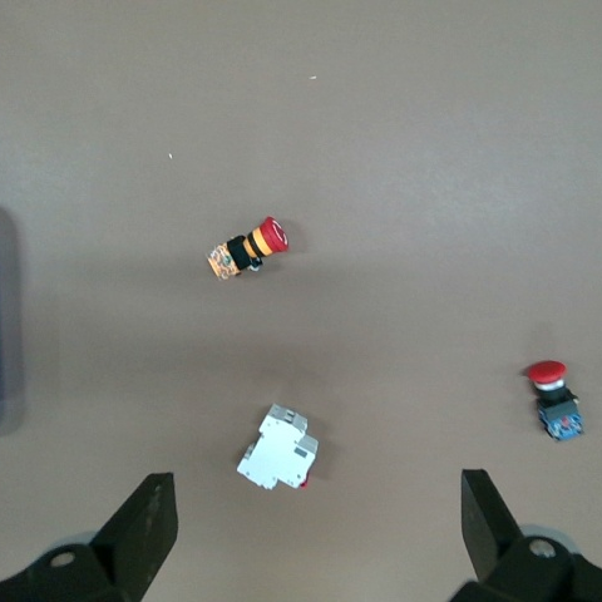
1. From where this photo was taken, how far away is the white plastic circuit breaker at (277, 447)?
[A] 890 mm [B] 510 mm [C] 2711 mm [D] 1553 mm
[B] 510 mm
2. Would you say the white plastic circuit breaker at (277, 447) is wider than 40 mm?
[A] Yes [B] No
[A] Yes
